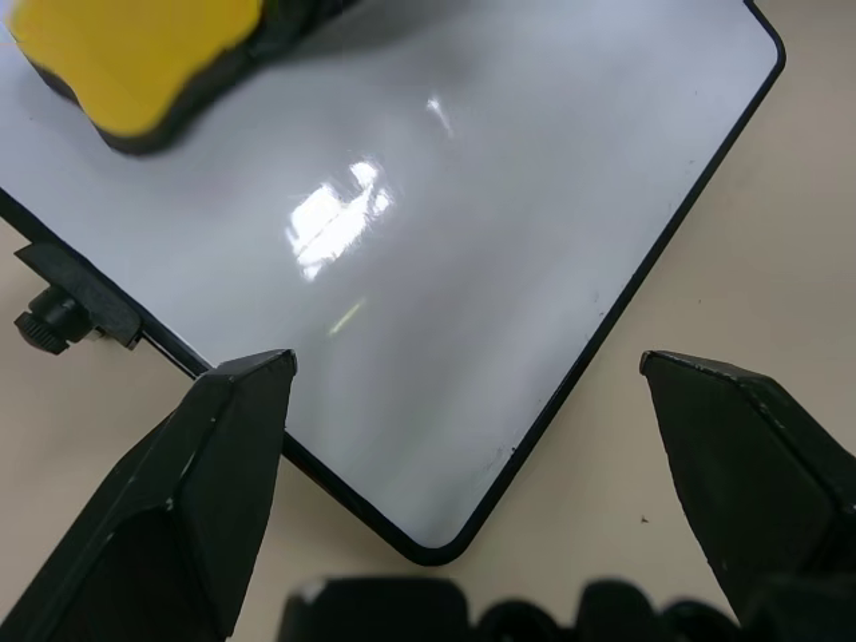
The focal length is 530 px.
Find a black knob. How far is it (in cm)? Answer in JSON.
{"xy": [55, 321], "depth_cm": 11.9}
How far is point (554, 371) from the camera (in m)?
0.163
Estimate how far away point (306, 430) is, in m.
0.138
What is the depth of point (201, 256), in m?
0.137
